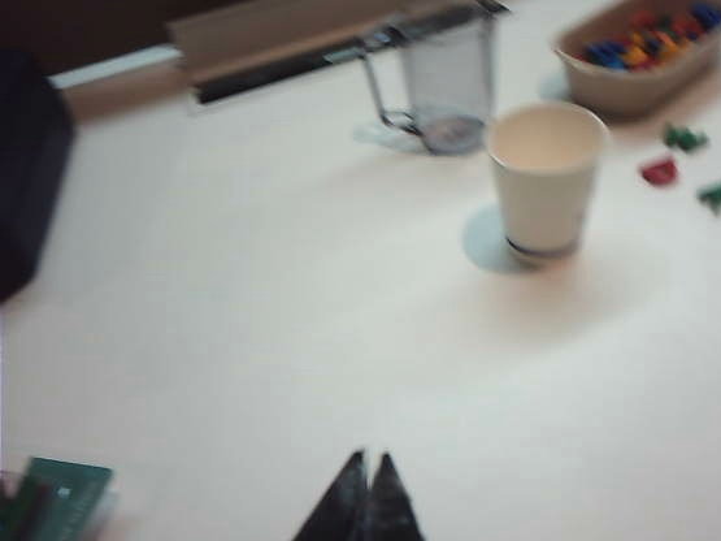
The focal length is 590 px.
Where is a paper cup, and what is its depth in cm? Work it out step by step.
Location: (547, 147)
Endpoints: (540, 105), (571, 250)
Size in the image = √((571 - 540)² + (250 - 105)²) = 148 px
True size ≈ 9.6 cm
Depth = focal length · true size / size in the image = 590 · 9.6 / 148 = 38.3 cm
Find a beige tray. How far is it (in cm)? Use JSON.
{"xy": [619, 92], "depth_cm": 48.9}
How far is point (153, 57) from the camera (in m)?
0.687
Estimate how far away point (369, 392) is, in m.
0.340
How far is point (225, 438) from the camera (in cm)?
32.8
